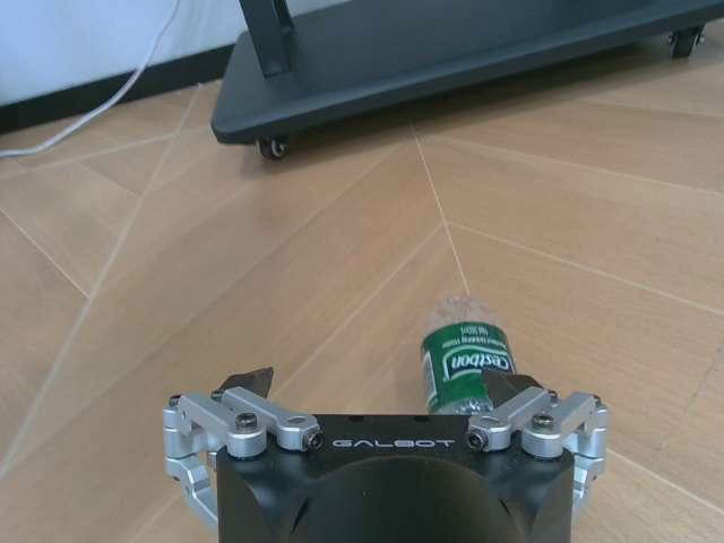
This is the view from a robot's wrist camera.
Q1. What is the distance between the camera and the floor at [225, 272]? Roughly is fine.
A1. about 47 cm

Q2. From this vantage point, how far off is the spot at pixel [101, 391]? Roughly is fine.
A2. about 39 cm

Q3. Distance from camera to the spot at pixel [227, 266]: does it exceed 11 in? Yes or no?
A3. yes

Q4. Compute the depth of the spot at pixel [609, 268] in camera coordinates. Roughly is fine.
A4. about 37 cm

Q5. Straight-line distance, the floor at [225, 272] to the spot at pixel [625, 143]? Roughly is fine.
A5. about 46 cm

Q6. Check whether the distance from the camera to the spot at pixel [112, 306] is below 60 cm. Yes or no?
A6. yes

